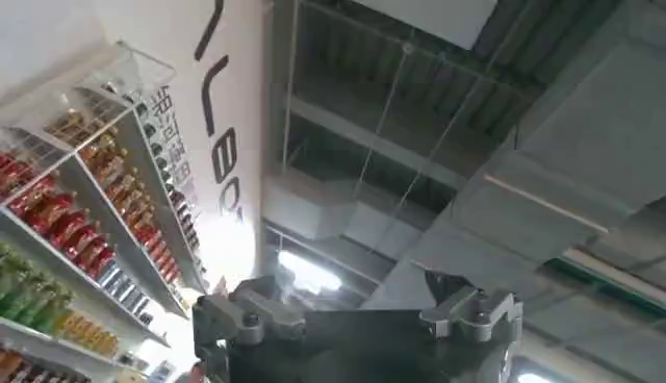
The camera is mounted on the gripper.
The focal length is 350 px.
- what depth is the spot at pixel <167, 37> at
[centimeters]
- About 211.2 centimeters.
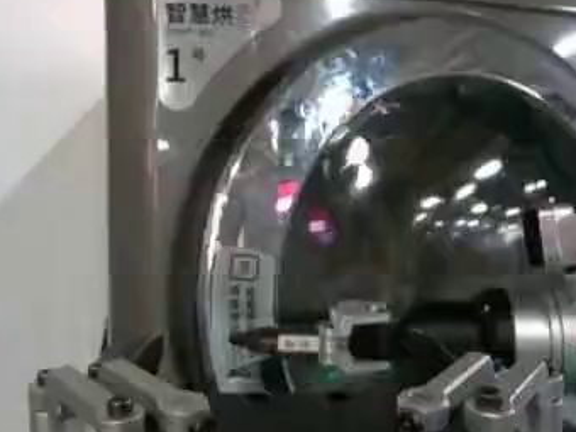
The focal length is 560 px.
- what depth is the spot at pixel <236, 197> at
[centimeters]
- About 52.0 centimeters.
